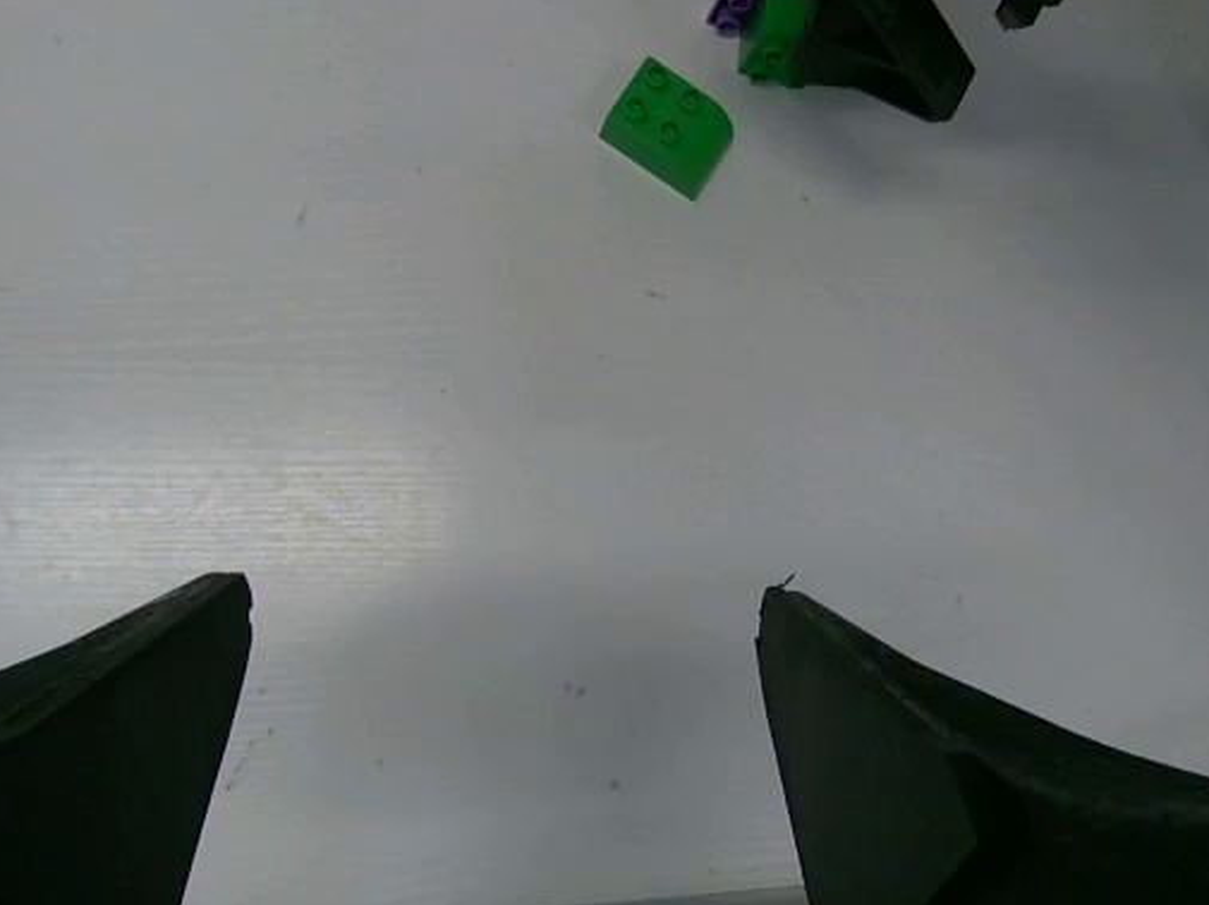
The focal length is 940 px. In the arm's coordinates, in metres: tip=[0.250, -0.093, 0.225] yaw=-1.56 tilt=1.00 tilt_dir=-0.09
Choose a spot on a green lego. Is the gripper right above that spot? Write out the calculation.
Green lego: pixel (666, 123)
Going straight down, the gripper lands at: (442, 602)
Offset right in the image ≈ 0.083 m
Offset up in the image ≈ 0.186 m
Image right, in the arm's axes = (cos(yaw), sin(yaw)) = (cos(-1.56), sin(-1.56)) = (0.011, -1.000)
Image up, in the arm's axes = (-sin(yaw), cos(yaw)) = (1.000, 0.011)
Move = offset right · image right + offset up · image up = 0.083 · (0.011, -1.000) + 0.186 · (1.000, 0.011) = (0.187, -0.081) m
Goal = tip + move = (0.250, -0.093) + (0.187, -0.081) = (0.437, -0.174) m
Length of the move = √(0.187² + (-0.081)²) = 0.204 m
Lined up (within 0.02 m)? 0.204 ≥ 0.02, so no
